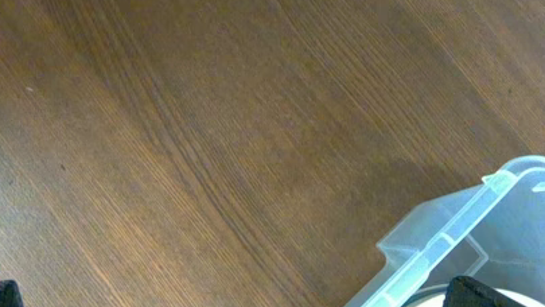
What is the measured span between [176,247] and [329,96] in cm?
19.4

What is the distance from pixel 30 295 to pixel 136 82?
20.0 cm

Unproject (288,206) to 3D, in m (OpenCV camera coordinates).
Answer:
(0.013, 0.047, 0.388)

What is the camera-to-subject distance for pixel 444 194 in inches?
16.26

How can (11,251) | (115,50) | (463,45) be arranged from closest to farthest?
(11,251), (115,50), (463,45)

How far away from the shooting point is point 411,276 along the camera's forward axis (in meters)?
0.254

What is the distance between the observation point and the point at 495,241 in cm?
37.6

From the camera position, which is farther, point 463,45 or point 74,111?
point 463,45

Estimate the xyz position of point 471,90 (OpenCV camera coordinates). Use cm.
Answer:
(19.2, -6.1, 43.7)

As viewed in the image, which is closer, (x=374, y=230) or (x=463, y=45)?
(x=374, y=230)

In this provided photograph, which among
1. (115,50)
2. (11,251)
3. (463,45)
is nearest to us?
(11,251)

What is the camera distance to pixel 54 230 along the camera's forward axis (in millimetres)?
353

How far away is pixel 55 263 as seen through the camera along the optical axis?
0.349 m

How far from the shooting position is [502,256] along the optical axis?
0.385 meters

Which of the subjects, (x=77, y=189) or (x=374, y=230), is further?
(x=374, y=230)

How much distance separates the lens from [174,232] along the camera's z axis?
0.369 m

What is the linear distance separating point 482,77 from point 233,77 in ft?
0.803

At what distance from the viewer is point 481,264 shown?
1.321 ft

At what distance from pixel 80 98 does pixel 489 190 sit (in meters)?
0.326

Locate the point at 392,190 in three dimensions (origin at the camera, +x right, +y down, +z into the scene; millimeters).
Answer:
(108, 33, 406)

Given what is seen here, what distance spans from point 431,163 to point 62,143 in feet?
1.093

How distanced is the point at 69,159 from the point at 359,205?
259 mm

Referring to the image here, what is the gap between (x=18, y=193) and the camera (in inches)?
13.92
